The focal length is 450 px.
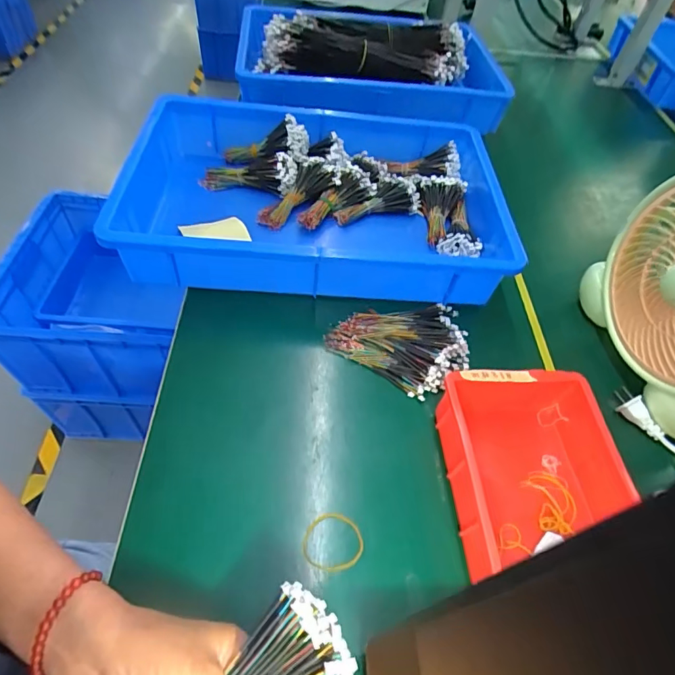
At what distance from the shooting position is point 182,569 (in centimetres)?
32.9

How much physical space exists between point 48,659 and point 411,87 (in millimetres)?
789

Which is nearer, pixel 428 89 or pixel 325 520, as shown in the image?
pixel 325 520

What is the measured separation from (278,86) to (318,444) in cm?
56.9

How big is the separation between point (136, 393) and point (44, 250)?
0.38m

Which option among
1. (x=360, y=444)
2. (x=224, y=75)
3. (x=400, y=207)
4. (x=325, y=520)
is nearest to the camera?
(x=325, y=520)

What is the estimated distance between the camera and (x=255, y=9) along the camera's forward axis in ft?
2.83

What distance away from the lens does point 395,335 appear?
0.48 meters

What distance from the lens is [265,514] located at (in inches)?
14.27

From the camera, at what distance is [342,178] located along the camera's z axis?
61.3cm

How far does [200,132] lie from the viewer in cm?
62.1

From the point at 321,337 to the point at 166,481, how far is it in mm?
209

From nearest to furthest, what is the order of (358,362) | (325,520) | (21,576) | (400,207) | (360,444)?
1. (21,576)
2. (325,520)
3. (360,444)
4. (358,362)
5. (400,207)

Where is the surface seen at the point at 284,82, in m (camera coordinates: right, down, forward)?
(-0.083, -0.399, 0.698)

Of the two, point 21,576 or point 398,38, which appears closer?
point 21,576

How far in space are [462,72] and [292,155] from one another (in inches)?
18.32

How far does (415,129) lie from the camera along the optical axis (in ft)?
2.21

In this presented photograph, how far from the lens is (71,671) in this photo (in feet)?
0.81

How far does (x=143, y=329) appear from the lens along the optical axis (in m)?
0.90

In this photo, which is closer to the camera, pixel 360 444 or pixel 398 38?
pixel 360 444

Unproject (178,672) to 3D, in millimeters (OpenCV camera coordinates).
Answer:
(-85, 179, 239)

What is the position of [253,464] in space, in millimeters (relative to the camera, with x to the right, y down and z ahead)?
(-73, 110, 388)

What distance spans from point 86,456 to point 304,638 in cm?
107.1
